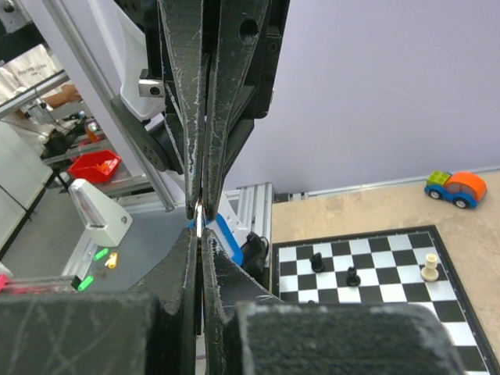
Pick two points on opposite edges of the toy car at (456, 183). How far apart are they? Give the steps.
Real span ≈ 6.3 cm
Edges: (450, 202), (461, 172)
Apparent span = √((461 − 450)² + (202 − 172)²) = 32 px
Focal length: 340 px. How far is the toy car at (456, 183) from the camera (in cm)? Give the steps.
Distance from the camera = focal length × real span / apparent span = 340 × 6.3 / 32 = 66.9 cm
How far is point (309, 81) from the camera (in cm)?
72.4
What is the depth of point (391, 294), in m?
0.58
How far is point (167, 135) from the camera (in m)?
0.48
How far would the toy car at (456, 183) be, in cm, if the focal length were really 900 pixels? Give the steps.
Distance from the camera = focal length × real span / apparent span = 900 × 6.3 / 32 = 177.2 cm
